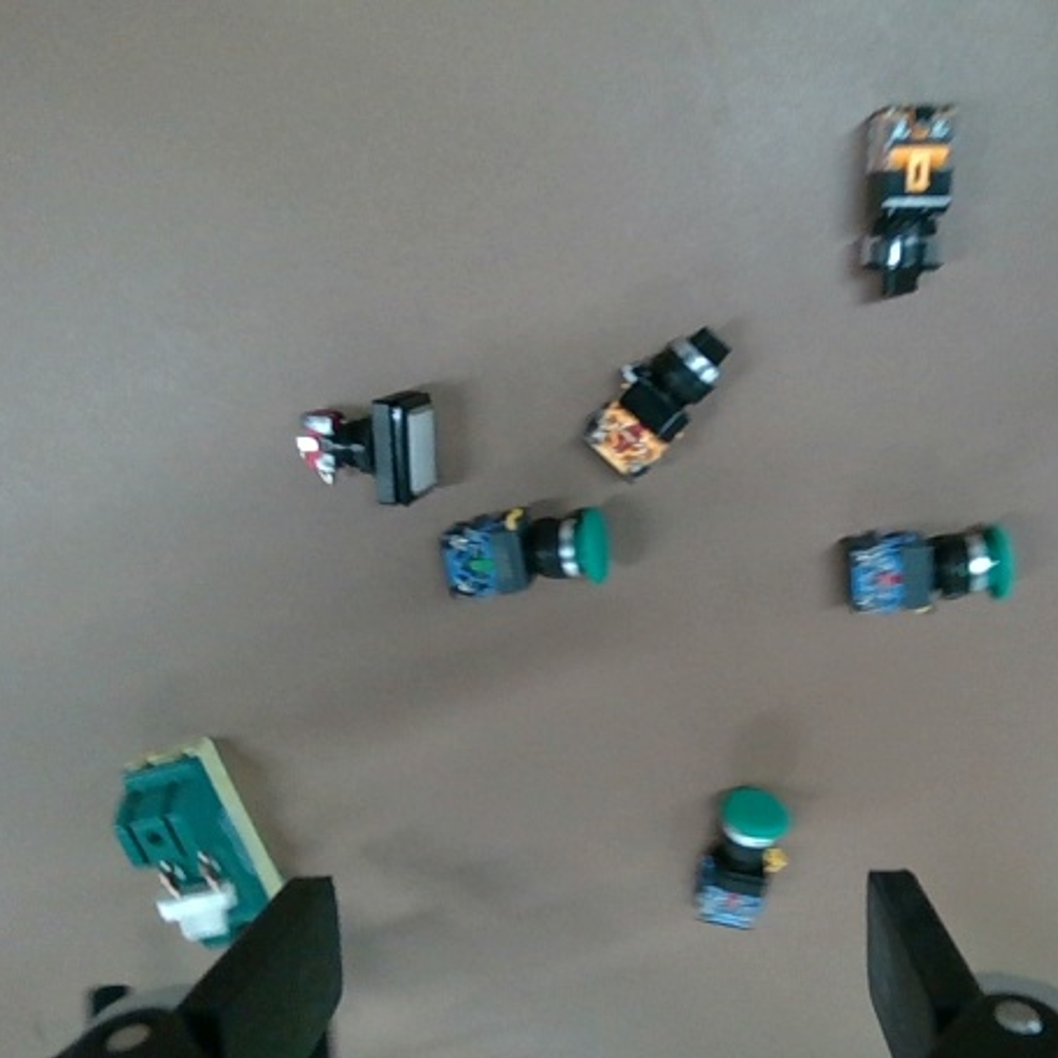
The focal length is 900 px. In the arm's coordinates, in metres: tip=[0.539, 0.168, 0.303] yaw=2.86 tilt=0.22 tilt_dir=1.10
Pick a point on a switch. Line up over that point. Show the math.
Switch: at (187, 838)
Going straight down, the gripper lands at: (660, 482)
Offset right in the image ≈ -0.253 m
Offset up in the image ≈ -0.184 m
Image right, in the arm's axes = (cos(yaw), sin(yaw)) = (cos(2.86), sin(2.86)) = (-0.961, 0.278)
Image up, in the arm's axes = (-sin(yaw), cos(yaw)) = (-0.278, -0.961)
Move = offset right · image right + offset up · image up = -0.253 · (-0.961, 0.278) + (-0.184) · (-0.278, -0.961) = (0.294, 0.106) m
Goal = tip + move = (0.539, 0.168) + (0.294, 0.106) = (0.833, 0.274) m
Distance to move = √(0.294² + 0.106²) = 0.313 m
Lined up already (within 0.02 m)? 0.313 ≥ 0.02, so no
